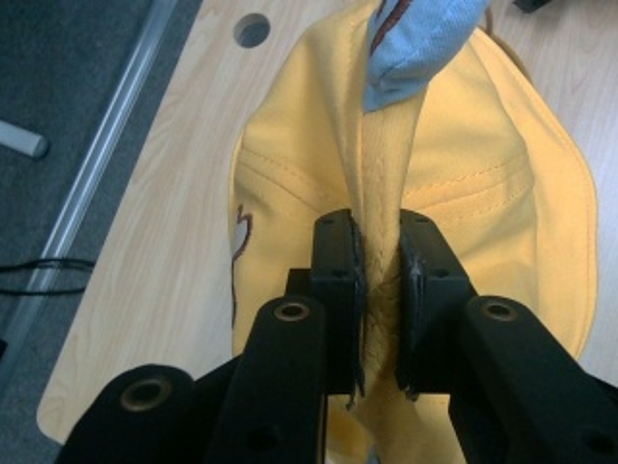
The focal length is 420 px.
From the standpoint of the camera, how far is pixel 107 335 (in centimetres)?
52.0

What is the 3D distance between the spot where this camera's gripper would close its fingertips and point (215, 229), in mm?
414

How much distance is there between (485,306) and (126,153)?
4.481ft

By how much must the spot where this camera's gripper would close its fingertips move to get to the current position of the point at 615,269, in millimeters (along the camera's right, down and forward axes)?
(286, 30, 282)

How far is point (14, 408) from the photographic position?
1.24m

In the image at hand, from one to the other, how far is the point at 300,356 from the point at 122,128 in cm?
140.4

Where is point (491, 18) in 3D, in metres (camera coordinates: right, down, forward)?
(0.211, -0.247, 0.470)

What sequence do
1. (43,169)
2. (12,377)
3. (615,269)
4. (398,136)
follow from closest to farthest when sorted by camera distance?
(398,136) → (615,269) → (12,377) → (43,169)

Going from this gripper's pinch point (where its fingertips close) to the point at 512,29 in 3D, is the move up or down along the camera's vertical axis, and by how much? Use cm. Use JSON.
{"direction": "up", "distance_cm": 23.6}

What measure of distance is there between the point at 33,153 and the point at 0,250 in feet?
1.03

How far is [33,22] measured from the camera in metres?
1.46

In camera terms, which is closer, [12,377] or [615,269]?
[615,269]

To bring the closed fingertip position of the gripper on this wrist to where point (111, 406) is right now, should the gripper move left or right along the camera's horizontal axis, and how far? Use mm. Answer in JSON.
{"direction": "left", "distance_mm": 42}

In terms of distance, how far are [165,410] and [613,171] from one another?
49.1 cm

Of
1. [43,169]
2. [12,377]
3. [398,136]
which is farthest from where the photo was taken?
[43,169]

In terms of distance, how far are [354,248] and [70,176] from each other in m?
1.45

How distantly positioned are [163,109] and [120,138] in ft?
2.78

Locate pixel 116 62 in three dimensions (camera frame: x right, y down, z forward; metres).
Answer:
(-0.603, -0.534, 1.351)

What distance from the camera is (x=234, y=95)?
0.53 metres

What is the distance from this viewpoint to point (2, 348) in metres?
1.28

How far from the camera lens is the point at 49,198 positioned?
4.357 ft

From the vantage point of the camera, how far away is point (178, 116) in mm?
546

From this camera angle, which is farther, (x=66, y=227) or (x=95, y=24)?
(x=95, y=24)

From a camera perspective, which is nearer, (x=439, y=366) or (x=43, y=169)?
(x=439, y=366)

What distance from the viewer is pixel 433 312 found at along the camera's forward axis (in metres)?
0.08

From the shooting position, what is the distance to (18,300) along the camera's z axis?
1.29m

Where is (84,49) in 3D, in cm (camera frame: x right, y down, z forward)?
(-72.5, -59.1, 139.1)
